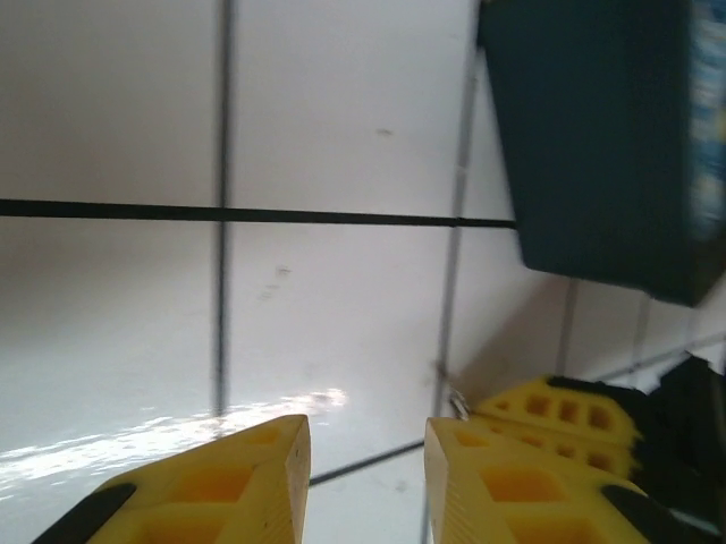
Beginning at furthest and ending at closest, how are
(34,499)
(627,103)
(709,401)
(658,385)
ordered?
(658,385), (709,401), (627,103), (34,499)

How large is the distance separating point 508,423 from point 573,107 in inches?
4.99

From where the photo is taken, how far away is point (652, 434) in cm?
17.1

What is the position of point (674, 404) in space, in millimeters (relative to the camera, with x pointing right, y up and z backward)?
(131, -54, -185)

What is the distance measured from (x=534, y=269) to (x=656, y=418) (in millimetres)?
79

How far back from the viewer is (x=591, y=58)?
148 millimetres

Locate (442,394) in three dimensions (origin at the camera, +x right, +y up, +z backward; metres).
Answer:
(0.037, -0.055, -0.204)

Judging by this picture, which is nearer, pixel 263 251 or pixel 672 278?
pixel 263 251

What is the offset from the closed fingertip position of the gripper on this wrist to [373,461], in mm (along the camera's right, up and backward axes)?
(4, -44, -92)

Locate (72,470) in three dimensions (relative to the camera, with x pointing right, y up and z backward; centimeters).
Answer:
(-7.9, -5.3, -12.1)

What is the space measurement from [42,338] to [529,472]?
115 mm

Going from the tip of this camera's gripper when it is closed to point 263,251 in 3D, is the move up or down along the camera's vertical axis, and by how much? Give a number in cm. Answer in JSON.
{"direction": "up", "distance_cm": 4.2}

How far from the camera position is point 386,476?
19.2cm

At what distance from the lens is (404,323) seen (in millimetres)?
183

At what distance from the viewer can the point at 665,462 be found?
16.2 centimetres

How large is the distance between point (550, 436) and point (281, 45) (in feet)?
0.57

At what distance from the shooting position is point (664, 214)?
15.3 cm

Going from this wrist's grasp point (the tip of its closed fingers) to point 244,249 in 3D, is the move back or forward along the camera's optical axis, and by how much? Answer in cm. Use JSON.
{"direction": "forward", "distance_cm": 4.4}

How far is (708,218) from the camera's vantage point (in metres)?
0.15

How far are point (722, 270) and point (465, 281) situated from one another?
9.7 centimetres

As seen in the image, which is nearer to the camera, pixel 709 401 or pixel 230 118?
pixel 230 118

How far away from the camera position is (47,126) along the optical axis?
10.5cm

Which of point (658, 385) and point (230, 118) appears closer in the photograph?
point (230, 118)

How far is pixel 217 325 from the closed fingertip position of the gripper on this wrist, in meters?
0.07

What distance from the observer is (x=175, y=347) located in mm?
131

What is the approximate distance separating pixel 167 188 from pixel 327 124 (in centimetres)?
5.5

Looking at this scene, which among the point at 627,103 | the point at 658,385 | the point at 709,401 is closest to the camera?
the point at 627,103
